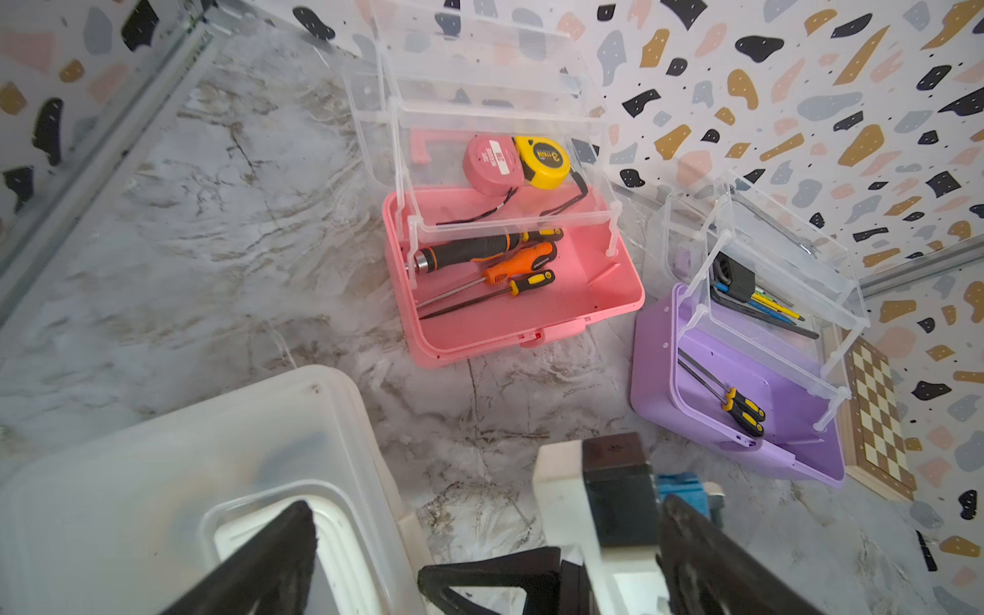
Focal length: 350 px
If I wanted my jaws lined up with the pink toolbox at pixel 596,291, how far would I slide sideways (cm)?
right 14.4 cm
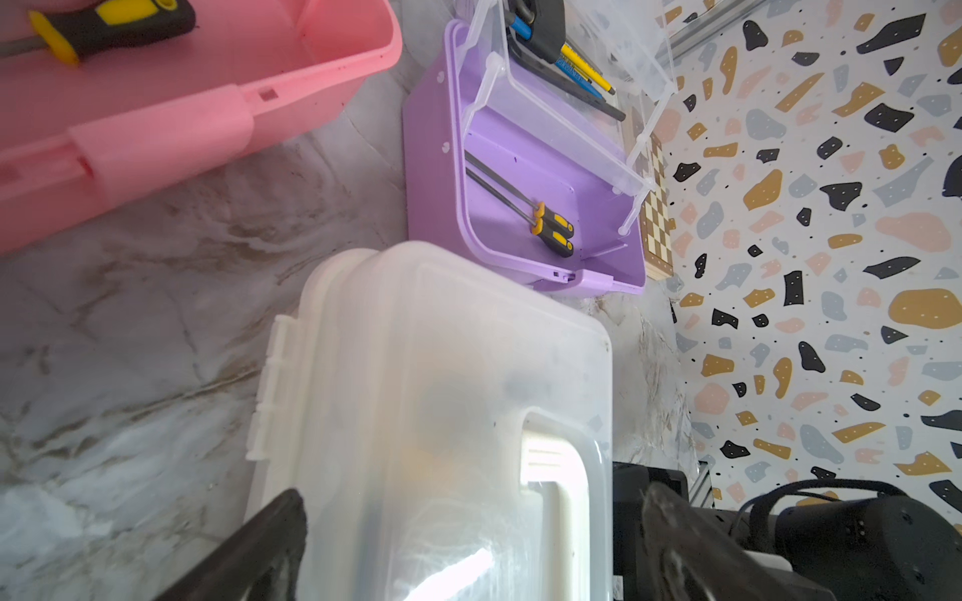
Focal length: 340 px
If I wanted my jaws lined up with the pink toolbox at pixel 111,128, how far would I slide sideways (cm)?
left 10.3 cm
